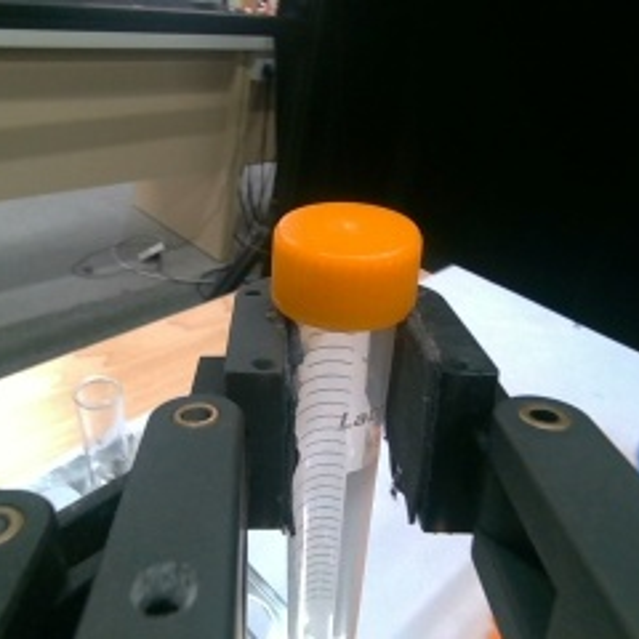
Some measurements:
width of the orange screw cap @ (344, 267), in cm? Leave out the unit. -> 2.3
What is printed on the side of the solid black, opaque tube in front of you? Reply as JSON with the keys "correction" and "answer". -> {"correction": "The tube is clear, not solid black and opaque.", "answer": "It has graduation lines and some dark lettering printed on it."}
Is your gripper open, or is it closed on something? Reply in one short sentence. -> My gripper is closed on a tube.
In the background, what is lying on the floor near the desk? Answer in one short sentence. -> Some cables are lying on the floor near the desk.
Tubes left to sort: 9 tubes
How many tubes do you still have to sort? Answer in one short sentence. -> I still have 9 tubes to sort.
